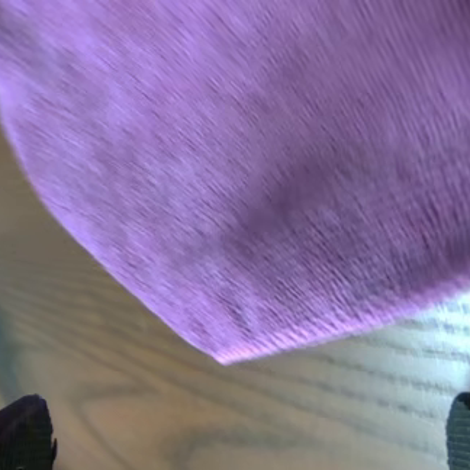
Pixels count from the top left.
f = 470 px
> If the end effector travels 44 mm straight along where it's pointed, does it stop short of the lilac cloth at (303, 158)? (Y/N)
N
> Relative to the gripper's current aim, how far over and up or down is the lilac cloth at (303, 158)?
right: 12 mm and up: 50 mm
